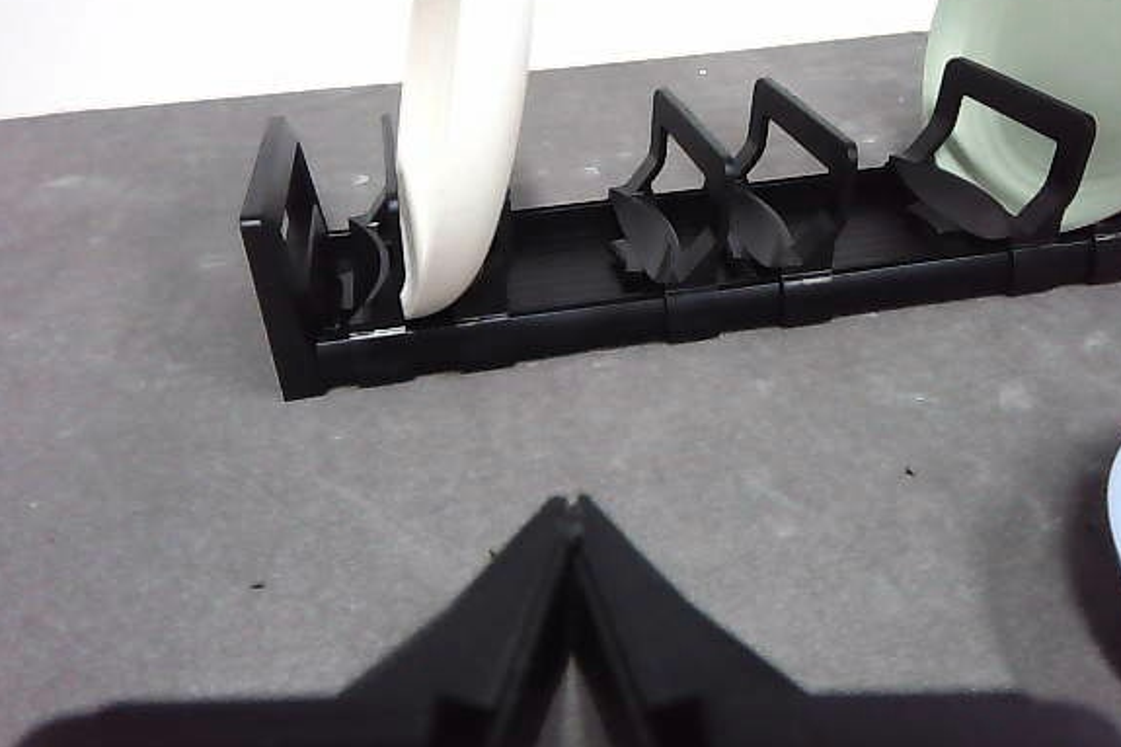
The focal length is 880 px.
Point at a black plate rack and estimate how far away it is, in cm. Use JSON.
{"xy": [642, 266], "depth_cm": 40.7}
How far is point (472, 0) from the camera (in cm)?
26.7
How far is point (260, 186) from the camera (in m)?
0.341
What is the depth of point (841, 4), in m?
0.758
